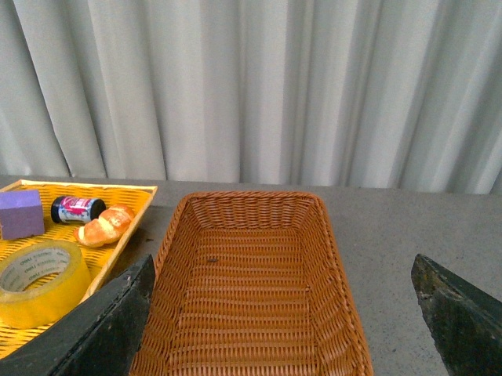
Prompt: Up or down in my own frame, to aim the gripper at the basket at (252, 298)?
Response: down

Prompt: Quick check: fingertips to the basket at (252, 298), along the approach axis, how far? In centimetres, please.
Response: 21.6 centimetres

